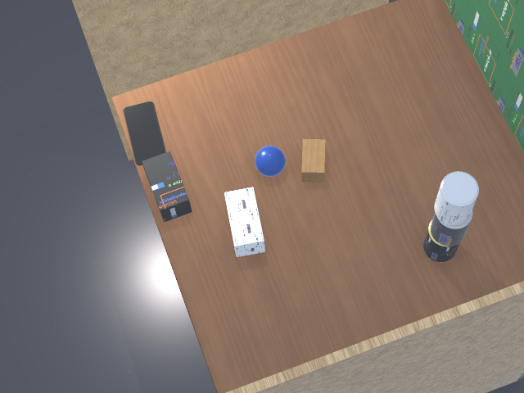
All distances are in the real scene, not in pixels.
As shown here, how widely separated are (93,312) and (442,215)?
146.7cm

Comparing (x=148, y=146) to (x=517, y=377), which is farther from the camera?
(x=517, y=377)

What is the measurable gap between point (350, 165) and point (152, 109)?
1.584ft

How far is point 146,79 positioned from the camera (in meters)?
3.052

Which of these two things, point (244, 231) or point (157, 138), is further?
point (157, 138)

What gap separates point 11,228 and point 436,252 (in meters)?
1.587

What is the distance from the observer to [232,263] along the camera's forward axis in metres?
2.378

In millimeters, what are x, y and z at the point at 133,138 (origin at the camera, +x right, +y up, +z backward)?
(-299, 134, -2493)

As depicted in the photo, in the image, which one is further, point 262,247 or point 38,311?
point 38,311

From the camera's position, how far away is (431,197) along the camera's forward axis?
242.3 centimetres

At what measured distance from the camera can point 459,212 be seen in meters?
2.091

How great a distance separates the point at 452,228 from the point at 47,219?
1.623 meters

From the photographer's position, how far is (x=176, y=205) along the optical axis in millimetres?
2359

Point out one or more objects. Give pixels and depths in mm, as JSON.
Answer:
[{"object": "box", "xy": [167, 187], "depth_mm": 2373}]

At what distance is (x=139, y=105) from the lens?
2526mm

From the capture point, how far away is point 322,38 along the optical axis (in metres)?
2.588

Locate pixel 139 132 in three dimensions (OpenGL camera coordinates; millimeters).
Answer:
(-285, 149, -2499)

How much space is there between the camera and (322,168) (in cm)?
239.9
